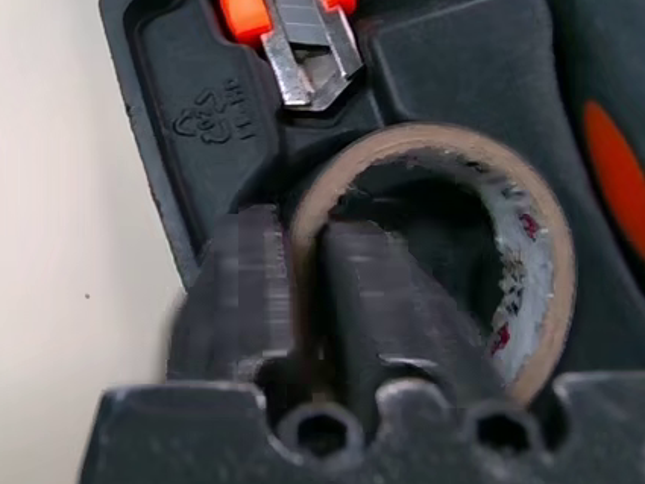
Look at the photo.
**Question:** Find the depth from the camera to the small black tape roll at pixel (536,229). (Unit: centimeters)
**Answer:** 10.2 cm

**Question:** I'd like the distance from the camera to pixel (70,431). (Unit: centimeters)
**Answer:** 12.5 cm

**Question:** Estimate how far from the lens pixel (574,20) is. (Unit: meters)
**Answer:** 0.121 m

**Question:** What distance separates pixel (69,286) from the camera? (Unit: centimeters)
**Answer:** 13.1 cm

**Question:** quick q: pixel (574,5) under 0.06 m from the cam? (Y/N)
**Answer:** N

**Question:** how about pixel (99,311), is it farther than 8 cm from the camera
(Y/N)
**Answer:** Y

